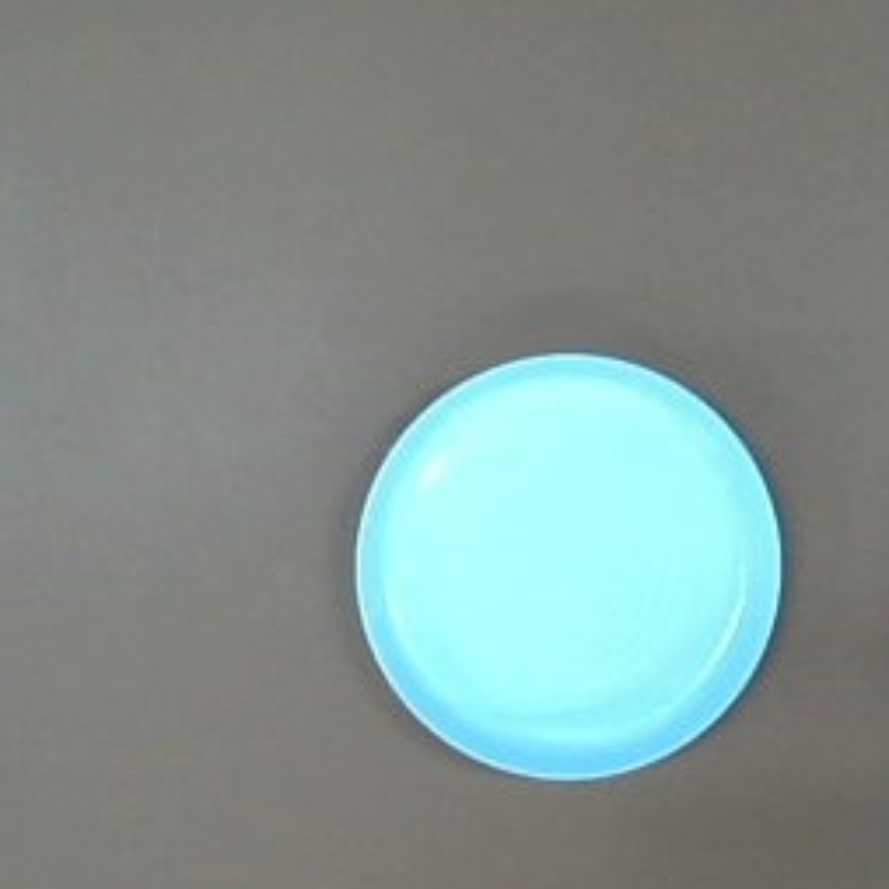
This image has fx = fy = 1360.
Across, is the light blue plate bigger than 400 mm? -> no
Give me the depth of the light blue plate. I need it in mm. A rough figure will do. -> 600
